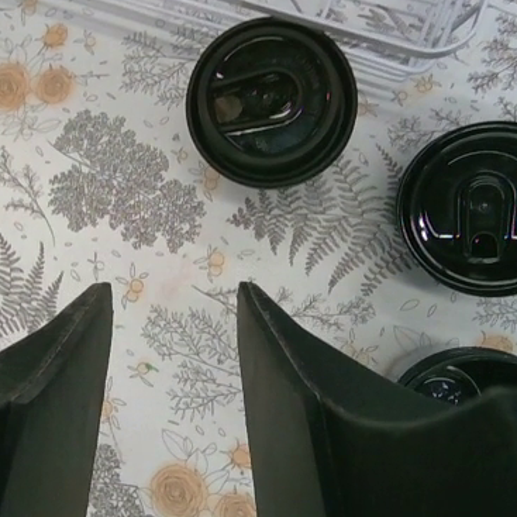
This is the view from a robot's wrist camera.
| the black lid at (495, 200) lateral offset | 6.7 inches to the right |
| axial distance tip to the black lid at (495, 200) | 4.6 inches |
